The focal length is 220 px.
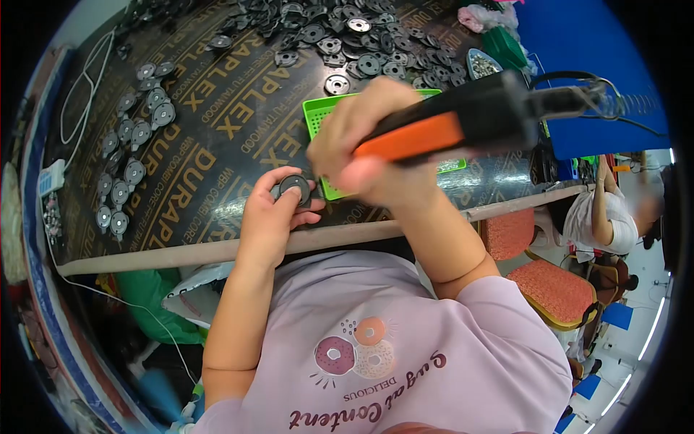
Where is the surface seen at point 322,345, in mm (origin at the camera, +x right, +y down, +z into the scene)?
(-18, 132, 210)

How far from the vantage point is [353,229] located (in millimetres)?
329

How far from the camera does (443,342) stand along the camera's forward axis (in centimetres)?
17.1

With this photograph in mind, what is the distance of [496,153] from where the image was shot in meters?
0.388

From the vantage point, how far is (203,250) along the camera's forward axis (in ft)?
0.967

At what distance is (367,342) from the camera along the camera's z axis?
0.213 metres

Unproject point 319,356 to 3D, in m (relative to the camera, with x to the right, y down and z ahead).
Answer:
(-0.021, 0.139, 0.198)

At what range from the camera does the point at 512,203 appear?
15.64 inches

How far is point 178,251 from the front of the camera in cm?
28.5

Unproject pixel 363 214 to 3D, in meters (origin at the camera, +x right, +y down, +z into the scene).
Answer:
(0.035, -0.010, 0.340)

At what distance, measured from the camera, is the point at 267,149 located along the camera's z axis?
0.312 meters

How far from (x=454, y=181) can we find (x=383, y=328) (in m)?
0.296

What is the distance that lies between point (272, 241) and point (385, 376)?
0.193 metres

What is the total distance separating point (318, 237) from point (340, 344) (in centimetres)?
15.6

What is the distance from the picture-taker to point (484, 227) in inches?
30.52

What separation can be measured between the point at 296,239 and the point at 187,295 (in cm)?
51.5
